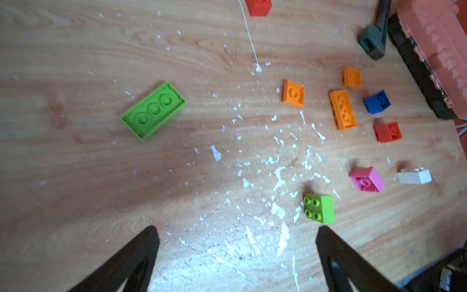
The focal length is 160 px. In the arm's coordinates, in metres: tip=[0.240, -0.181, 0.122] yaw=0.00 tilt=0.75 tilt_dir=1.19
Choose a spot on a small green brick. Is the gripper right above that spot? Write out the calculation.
Small green brick: at (153, 112)
Where the gripper would land: (206, 206)
Error right in the image ≈ -0.065 m
Error up in the image ≈ 0.100 m
Image right, in the arm's axes = (cos(yaw), sin(yaw)) = (cos(0.00), sin(0.00)) = (1.000, 0.000)
Image up, in the arm's axes = (-sin(yaw), cos(yaw)) = (0.000, 1.000)
Move = error right × image right + error up × image up = -0.065 × (1.000, 0.000) + 0.100 × (0.000, 1.000) = (-0.065, 0.100) m
New position = tip + move = (0.240, -0.181) + (-0.065, 0.100) = (0.175, -0.081) m
Distance to move = √((-0.065)² + 0.100²) = 0.119 m
Lined up (within 0.02 m)? 0.119 ≥ 0.02, so no
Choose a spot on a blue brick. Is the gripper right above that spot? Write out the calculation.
Blue brick: at (377, 102)
Where the gripper would land: (206, 206)
Error right in the image ≈ 0.302 m
Error up in the image ≈ 0.158 m
Image right, in the arm's axes = (cos(yaw), sin(yaw)) = (cos(0.00), sin(0.00)) = (1.000, 0.000)
Image up, in the arm's axes = (-sin(yaw), cos(yaw)) = (0.000, 1.000)
Move = error right × image right + error up × image up = 0.302 × (1.000, 0.000) + 0.158 × (0.000, 1.000) = (0.302, 0.158) m
New position = tip + move = (0.240, -0.181) + (0.302, 0.158) = (0.542, -0.023) m
Distance to move = √(0.302² + 0.158²) = 0.341 m
Lined up (within 0.02 m)? 0.341 ≥ 0.02, so no
